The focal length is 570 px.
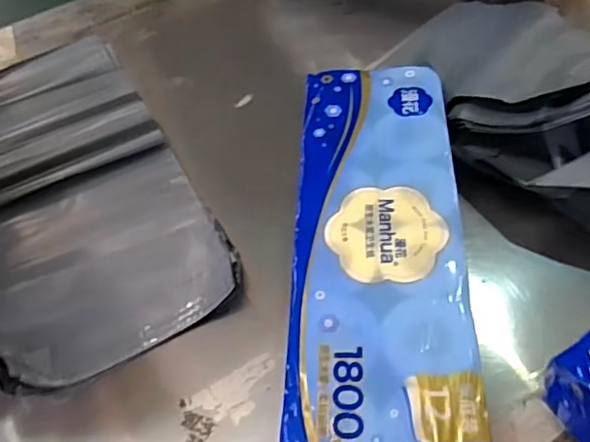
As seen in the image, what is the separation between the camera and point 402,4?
133.0cm

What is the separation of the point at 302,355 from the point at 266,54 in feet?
3.245

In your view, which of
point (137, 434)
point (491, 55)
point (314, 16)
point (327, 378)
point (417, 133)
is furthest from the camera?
point (314, 16)

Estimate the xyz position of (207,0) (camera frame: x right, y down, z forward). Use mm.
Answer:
(-199, -504, 1288)

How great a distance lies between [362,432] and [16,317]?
51.8 cm

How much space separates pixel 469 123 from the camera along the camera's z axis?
88.3 centimetres

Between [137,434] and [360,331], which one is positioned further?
[137,434]

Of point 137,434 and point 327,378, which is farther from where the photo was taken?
point 137,434

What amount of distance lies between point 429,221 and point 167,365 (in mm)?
386

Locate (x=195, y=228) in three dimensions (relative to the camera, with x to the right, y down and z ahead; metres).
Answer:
(-0.148, 0.011, 0.855)

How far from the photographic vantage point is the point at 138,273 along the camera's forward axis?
0.824 meters

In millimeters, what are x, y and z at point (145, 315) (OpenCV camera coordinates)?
(-205, 129, 787)

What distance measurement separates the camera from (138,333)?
2.540 ft

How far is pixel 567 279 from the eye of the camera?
2.650 feet

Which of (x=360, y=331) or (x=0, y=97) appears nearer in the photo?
(x=360, y=331)

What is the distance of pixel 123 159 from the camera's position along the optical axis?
97.0 cm

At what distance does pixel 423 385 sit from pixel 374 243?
18.4 centimetres

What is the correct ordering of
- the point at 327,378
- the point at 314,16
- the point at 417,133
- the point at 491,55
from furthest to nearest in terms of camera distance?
the point at 314,16, the point at 491,55, the point at 417,133, the point at 327,378

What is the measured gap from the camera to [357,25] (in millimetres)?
1429

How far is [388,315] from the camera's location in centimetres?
65.3

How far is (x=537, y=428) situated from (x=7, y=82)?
3.633 ft

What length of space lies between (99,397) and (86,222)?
0.937 feet

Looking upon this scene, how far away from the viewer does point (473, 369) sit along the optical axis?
604 millimetres
